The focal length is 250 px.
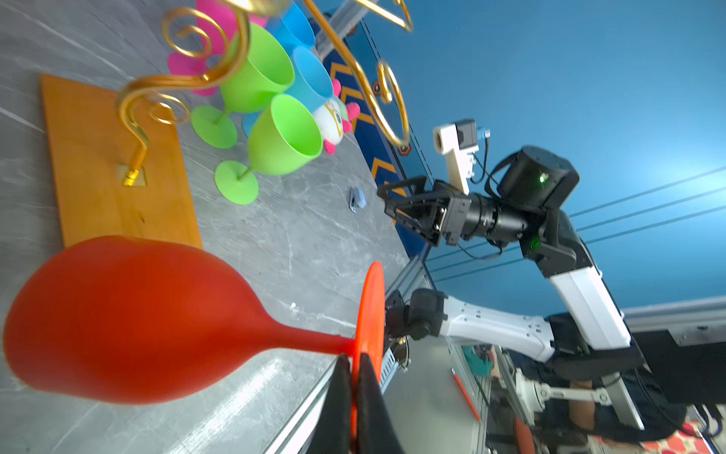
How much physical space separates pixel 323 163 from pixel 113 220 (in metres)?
0.424

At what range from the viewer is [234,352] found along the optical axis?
9.8 centimetres

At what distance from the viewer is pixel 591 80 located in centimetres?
56.2

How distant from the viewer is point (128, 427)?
250 mm

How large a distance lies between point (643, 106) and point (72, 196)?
0.953 m

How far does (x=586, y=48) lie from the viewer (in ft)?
1.817

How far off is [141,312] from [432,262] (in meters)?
0.835

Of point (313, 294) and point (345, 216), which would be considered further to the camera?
point (345, 216)

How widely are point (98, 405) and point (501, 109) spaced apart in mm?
866

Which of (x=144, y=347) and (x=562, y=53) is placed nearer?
(x=144, y=347)

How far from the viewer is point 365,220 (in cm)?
69.0

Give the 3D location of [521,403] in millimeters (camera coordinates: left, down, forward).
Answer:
(-750, 756, 1141)

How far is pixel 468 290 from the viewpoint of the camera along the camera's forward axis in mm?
813

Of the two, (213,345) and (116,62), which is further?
(116,62)

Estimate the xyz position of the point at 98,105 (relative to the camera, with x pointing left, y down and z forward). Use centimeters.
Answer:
(29.9, -12.8, 29.8)

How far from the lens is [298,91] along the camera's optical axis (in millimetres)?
395

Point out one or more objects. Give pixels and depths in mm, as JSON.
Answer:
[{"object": "red spoon", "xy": [117, 318], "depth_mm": 90}]

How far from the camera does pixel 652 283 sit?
0.591 meters
